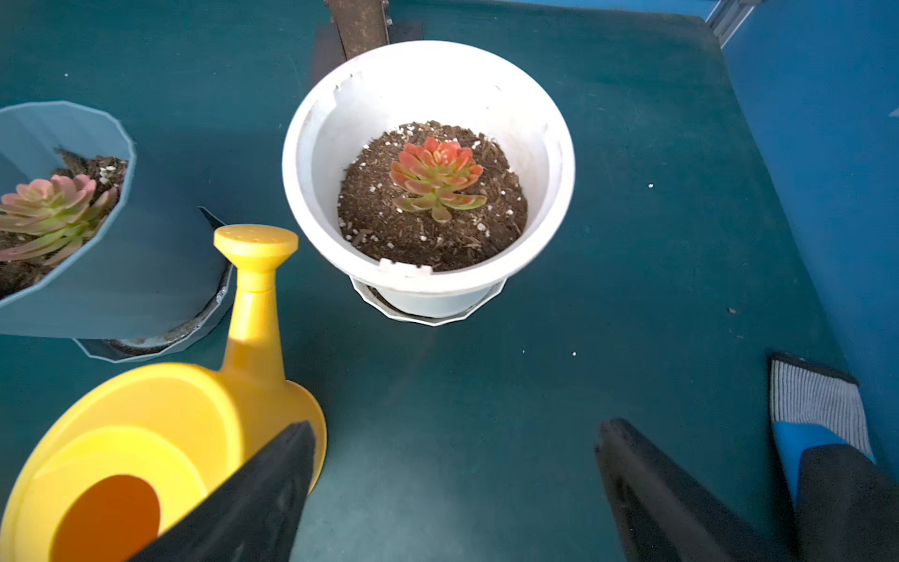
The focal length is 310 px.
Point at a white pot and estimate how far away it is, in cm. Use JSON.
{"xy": [416, 80], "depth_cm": 23.6}
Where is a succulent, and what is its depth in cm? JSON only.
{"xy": [435, 170], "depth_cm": 21.5}
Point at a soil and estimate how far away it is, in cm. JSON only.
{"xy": [401, 237], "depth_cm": 21.5}
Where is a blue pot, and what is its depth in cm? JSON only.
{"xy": [138, 282], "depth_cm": 21.3}
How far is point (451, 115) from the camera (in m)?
0.254
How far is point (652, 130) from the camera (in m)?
0.411
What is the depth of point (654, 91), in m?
0.439
